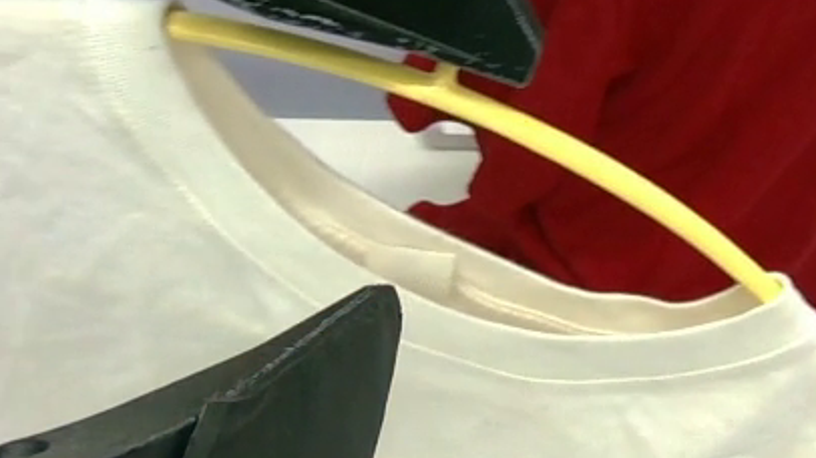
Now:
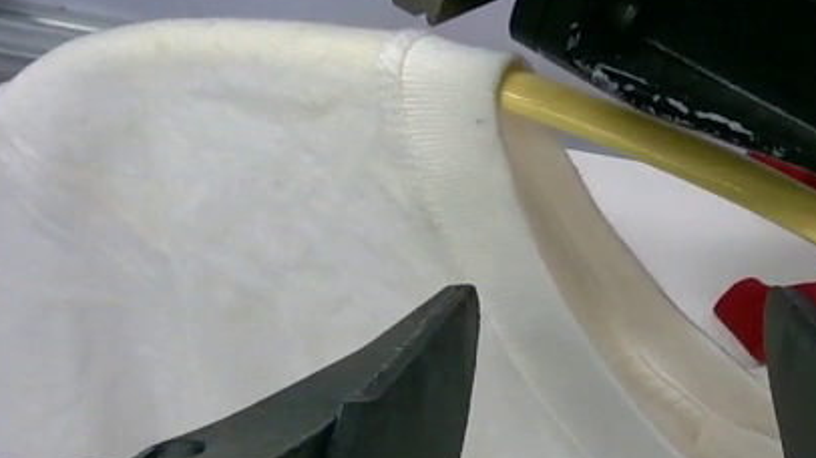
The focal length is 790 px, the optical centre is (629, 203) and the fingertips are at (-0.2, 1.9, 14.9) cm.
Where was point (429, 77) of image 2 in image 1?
[106, 20]
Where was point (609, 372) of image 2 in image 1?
[303, 228]
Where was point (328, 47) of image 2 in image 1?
[12, 8]
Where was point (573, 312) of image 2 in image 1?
[261, 186]
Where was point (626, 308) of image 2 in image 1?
[291, 175]
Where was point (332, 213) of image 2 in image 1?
[34, 140]
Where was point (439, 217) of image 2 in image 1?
[132, 126]
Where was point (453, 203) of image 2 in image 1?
[142, 112]
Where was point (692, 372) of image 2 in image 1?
[351, 215]
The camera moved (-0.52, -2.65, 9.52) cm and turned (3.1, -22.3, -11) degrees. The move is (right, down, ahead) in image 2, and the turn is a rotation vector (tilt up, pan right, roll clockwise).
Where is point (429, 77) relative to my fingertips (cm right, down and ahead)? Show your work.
Same point in image 1: (106, 20)
Lens distortion: too large to triangulate
Depth: about 14.3 cm
Right of the camera = (x - centre x) * depth / focal length = (429 - 629) * 14.3 / 790 = -3.6 cm
Down from the camera = (y - centre y) * depth / focal length = (77 - 203) * 14.3 / 790 = -2.3 cm
Offset = (right, down, depth) - fingertips = (-3.6, -2.3, 14.3) - (-0.2, 1.9, 14.9) = (-3.4, -4.2, -0.6) cm
Is that point where the fingertips would close? no
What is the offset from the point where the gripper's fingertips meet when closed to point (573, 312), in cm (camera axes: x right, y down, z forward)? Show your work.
Same point in image 1: (261, 186)
Lens distortion: small
Corrected for the turn = (261, 186) rotated by (-3.1, 22.3, 11) degrees = (596, 193)
Disparity in y = 193 - 312 = -119 px
Pixels from centre = 193 - 203 = -10 px
Depth = (focal length * move down - pixels from centre * move ahead) / disparity = (790 * (-2.65) - (-10) * 9.52) / (-119) = (-2093.5 - (-95.2)) / (-119) = -1998.3 / (-119) = 16.8 cm
Right of the camera = (x - centre x) * depth / focal length = (573 - 629) * 16.8 / 790 = -1.2 cm
Down from the camera = (y - centre y) * depth / focal length = (312 - 203) * 16.8 / 790 = 2.3 cm
Offset = (right, down, depth) - fingertips = (-1.2, 2.3, 16.8) - (-0.2, 1.9, 14.9) = (-1.0, 0.4, 1.9) cm
Is that point where the fingertips would close? maybe
